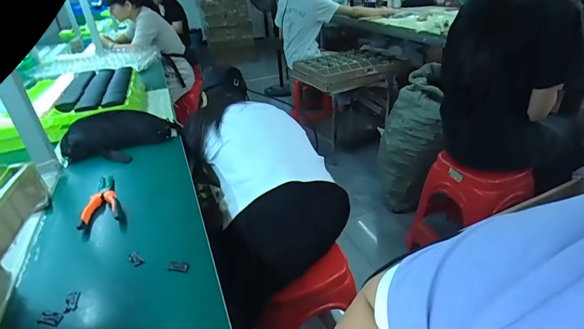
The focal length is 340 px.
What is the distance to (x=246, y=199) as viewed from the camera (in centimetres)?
79.2

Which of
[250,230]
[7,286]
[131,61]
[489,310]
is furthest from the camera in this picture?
[131,61]

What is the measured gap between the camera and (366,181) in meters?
1.706

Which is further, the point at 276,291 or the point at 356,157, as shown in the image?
the point at 356,157

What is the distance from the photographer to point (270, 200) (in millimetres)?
758

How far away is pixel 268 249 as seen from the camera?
81.1cm

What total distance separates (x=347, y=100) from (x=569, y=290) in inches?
81.78

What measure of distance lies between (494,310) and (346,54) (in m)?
2.112

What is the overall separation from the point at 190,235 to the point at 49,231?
11.70 inches

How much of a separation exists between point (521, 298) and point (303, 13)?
2193 mm

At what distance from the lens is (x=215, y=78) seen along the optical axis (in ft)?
3.643

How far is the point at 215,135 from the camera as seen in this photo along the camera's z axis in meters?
0.887

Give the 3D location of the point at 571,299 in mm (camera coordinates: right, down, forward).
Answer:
(133, 64, 160)

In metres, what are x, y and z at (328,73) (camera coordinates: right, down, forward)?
(0.224, -0.558, 2.055)

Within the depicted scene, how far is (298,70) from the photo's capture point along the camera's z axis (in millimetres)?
2180

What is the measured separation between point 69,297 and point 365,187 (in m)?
1.395

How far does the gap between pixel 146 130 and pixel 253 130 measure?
0.306 metres

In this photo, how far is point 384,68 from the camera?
1967 millimetres

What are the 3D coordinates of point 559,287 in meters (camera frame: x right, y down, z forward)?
(0.130, 0.060, 0.164)

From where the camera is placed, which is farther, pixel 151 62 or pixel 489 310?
pixel 151 62

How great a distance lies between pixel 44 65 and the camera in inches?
63.16

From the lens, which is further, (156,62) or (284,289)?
(156,62)

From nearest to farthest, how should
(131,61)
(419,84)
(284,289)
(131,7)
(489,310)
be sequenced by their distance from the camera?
1. (489,310)
2. (284,289)
3. (419,84)
4. (131,61)
5. (131,7)
